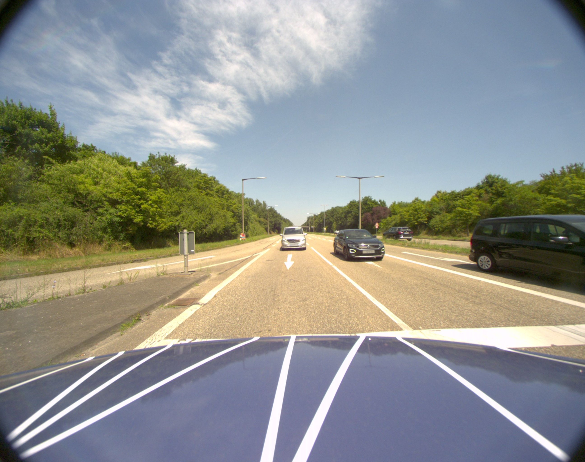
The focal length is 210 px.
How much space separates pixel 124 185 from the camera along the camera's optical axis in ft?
55.1

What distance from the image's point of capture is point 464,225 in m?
31.7

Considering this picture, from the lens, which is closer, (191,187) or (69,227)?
(69,227)

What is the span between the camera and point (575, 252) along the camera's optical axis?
4.61m

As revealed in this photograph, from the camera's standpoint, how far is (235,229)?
36787mm

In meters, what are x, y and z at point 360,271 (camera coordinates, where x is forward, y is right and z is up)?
(8.12, 2.66, -1.49)

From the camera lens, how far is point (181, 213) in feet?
74.9

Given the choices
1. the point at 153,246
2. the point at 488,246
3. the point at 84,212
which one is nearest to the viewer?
the point at 488,246

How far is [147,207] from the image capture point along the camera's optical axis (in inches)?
661

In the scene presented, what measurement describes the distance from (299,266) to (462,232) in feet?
111

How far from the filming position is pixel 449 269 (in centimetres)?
803

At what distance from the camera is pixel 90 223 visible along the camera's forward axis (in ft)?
49.7

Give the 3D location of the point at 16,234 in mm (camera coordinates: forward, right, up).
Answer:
(12236, -16530, -89)

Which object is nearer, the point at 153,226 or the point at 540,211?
the point at 153,226

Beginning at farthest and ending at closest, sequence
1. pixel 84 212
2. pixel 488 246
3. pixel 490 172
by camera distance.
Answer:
pixel 490 172
pixel 84 212
pixel 488 246

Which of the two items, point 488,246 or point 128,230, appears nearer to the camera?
point 488,246

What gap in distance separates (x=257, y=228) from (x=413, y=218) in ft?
143

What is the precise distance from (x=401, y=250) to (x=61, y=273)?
18595mm

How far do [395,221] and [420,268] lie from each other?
4641 cm

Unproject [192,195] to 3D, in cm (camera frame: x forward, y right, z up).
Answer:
(2435, -1197, 451)

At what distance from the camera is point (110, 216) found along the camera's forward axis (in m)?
16.6

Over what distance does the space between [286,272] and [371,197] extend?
70.9 meters

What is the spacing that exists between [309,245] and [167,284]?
53.0 ft
